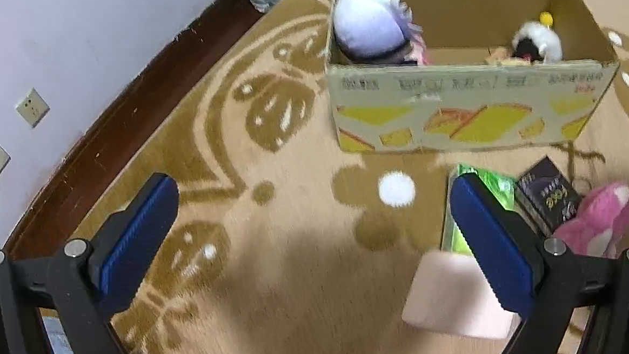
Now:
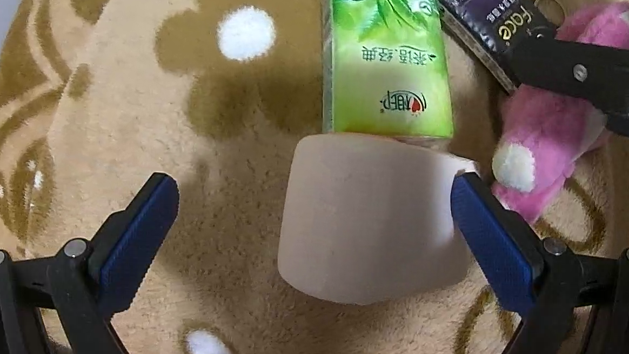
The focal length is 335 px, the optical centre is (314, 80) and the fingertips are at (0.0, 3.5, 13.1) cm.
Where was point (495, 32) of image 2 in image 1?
[544, 203]
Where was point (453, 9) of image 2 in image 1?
[522, 188]
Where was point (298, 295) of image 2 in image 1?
[408, 349]
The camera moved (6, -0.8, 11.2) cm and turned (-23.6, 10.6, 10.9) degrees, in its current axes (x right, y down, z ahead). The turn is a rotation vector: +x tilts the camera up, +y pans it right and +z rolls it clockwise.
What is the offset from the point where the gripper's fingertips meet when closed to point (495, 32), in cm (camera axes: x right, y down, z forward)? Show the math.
In image 1: (544, 203)
Lens distortion: too large to triangulate
Estimated depth ≈ 14.2 cm
Right of the camera ≈ 8.6 cm
Down from the camera ≈ -2.3 cm
Offset = (right, down, depth) - fingertips = (8.6, -2.3, 14.2) - (0.0, 3.5, 13.1) = (8.6, -5.8, 1.1) cm
Between the fingers? no
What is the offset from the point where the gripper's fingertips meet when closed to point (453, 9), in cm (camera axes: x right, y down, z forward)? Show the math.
In image 1: (522, 188)
Lens distortion: too large to triangulate
Estimated depth ≈ 14.8 cm
Right of the camera ≈ 6.6 cm
Down from the camera ≈ -3.4 cm
Offset = (right, down, depth) - fingertips = (6.6, -3.4, 14.8) - (0.0, 3.5, 13.1) = (6.6, -6.9, 1.7) cm
Between the fingers? no
